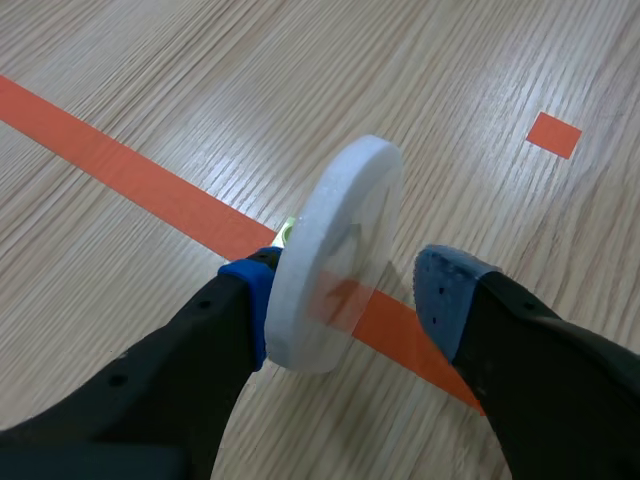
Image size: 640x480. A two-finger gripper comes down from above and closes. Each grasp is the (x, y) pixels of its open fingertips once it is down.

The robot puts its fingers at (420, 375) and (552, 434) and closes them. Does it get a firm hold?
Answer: No

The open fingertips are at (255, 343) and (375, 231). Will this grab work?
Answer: No

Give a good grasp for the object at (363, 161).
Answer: [[281, 230], [390, 281]]

